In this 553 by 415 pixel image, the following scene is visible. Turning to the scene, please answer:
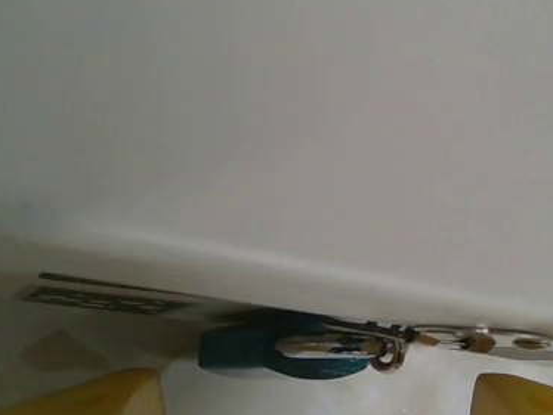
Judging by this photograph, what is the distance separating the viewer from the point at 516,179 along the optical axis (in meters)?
0.071

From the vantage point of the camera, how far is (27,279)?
0.061 meters

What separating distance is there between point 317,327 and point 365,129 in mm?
37

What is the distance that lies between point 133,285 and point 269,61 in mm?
26

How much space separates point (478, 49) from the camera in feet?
0.235

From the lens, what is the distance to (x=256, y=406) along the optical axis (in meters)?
0.136

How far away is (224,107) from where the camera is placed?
52 millimetres

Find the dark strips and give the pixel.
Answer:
[101,300]

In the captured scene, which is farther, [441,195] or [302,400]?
[302,400]

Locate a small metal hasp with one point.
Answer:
(484, 341)

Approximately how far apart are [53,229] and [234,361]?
64 mm

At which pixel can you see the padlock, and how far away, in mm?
[256,350], 97 mm

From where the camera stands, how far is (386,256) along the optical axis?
59 mm

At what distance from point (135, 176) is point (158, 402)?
58 millimetres

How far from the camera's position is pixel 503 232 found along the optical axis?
0.068 m

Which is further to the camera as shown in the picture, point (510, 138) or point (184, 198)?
point (510, 138)

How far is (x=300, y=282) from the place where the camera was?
0.055 meters

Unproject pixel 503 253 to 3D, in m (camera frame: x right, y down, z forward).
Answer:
(0.027, 0.005, 0.067)

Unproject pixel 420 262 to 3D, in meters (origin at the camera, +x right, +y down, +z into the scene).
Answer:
(0.015, 0.006, 0.061)

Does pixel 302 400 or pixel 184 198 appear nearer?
pixel 184 198
